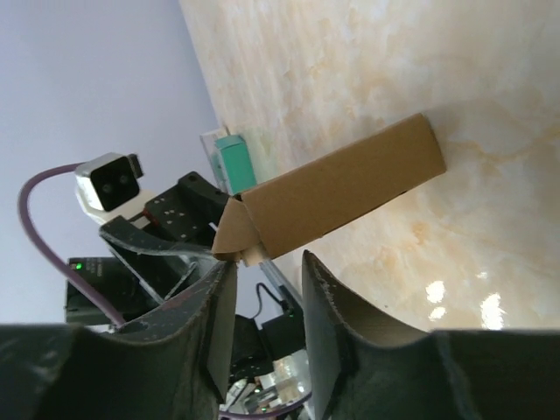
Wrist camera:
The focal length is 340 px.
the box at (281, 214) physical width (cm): 2.7
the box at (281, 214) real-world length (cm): 9.9
